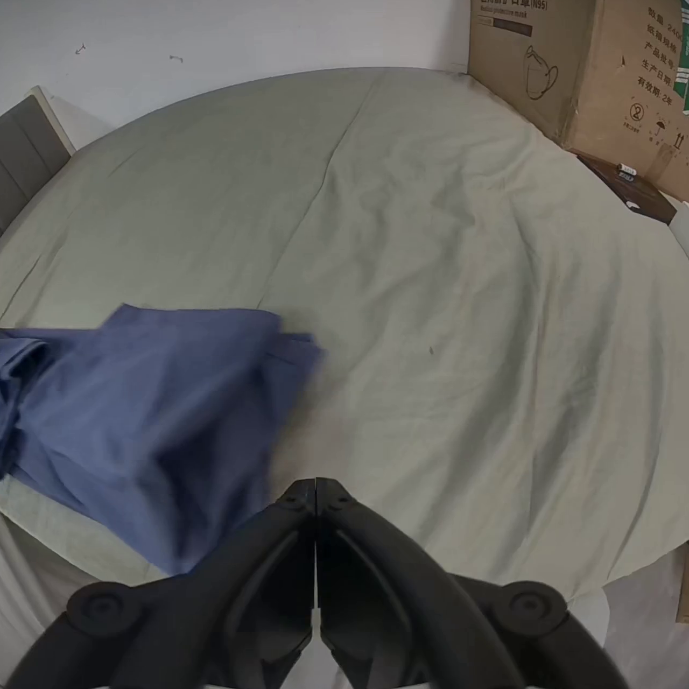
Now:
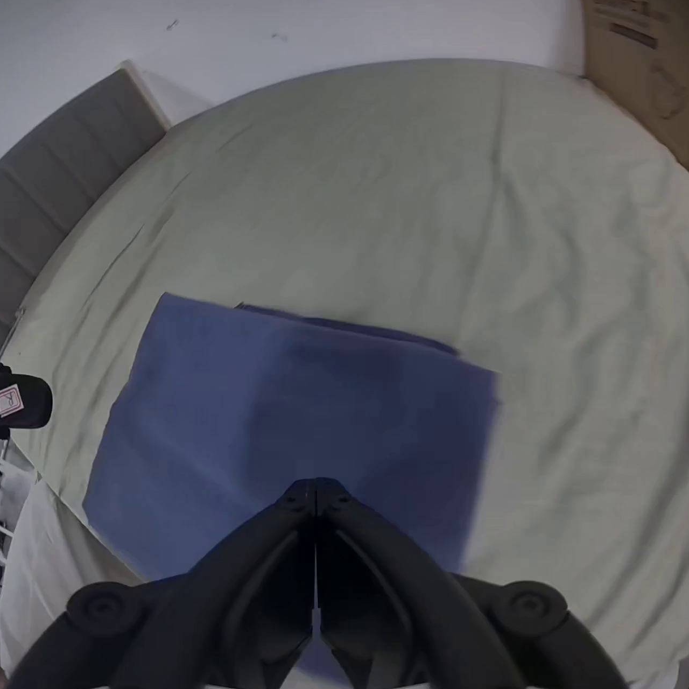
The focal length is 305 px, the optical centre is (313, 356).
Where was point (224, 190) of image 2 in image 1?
[107, 214]
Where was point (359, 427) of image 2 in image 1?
[168, 379]
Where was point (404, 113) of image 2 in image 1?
[265, 127]
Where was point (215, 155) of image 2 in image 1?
[105, 181]
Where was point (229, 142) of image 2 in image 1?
[118, 168]
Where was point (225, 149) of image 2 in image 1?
[114, 175]
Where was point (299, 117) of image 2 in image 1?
[178, 139]
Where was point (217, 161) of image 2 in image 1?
[106, 187]
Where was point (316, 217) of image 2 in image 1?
[170, 230]
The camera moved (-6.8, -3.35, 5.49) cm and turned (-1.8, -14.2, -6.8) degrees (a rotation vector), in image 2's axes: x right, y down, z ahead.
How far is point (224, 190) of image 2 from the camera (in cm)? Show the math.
Same point in image 1: (107, 214)
Lens distortion: too large to triangulate
Estimated depth ≈ 36.8 cm
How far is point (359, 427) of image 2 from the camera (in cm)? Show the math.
Same point in image 1: (168, 379)
Lens distortion: too large to triangulate
Estimated depth ≈ 14.2 cm
